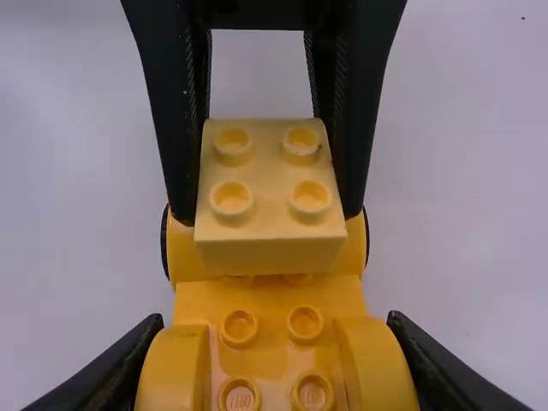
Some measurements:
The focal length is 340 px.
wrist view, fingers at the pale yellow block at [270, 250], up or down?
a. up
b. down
a
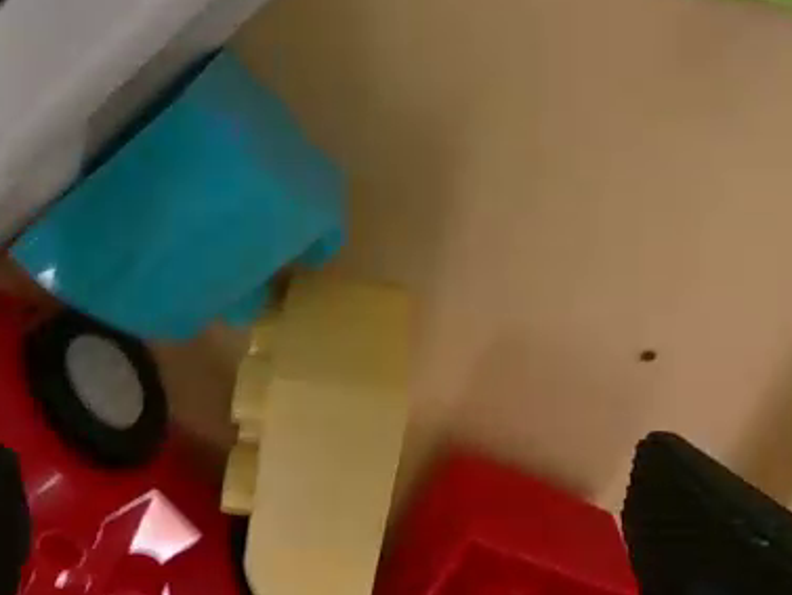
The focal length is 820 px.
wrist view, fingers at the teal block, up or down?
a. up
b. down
a
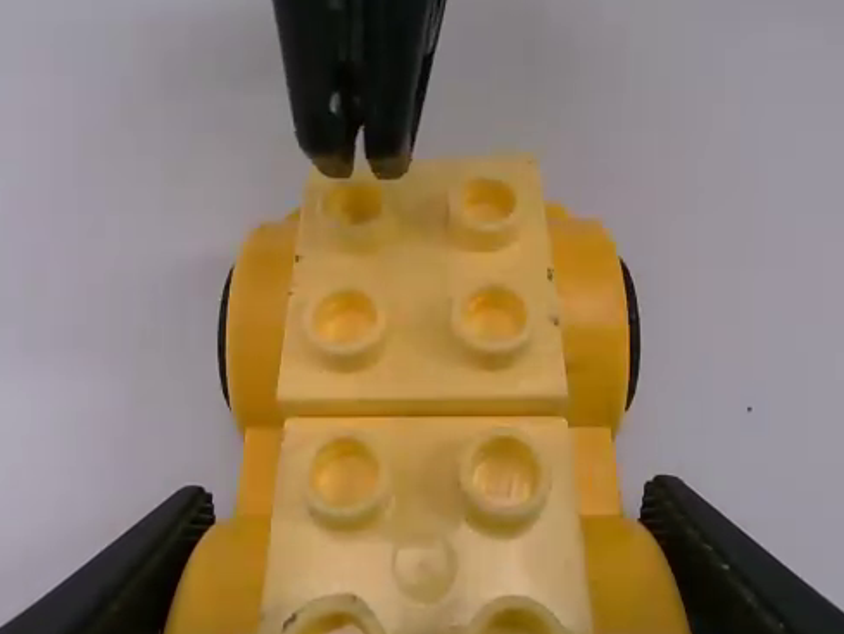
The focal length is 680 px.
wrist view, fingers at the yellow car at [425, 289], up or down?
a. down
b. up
b
